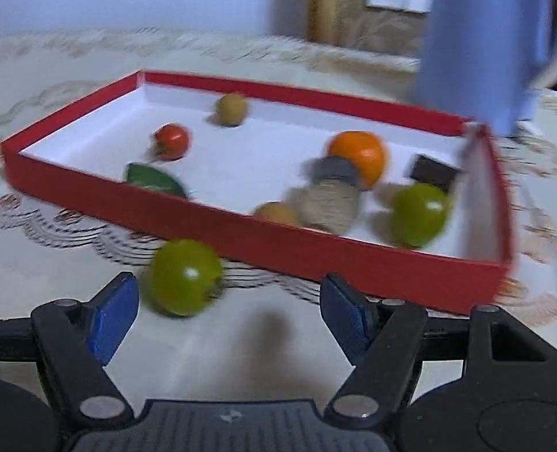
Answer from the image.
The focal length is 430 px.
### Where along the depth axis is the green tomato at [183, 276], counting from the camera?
Roughly 0.176 meters.

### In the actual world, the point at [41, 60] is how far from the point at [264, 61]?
About 0.336 meters, straight-line.

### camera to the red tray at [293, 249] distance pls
The red tray at [293, 249] sits about 0.203 meters away.

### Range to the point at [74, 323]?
The depth is 0.090 meters.

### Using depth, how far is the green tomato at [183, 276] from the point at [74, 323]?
They're about 0.087 meters apart.

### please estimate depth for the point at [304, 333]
The depth is 0.190 meters.

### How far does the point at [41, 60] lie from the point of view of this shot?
About 0.539 meters.

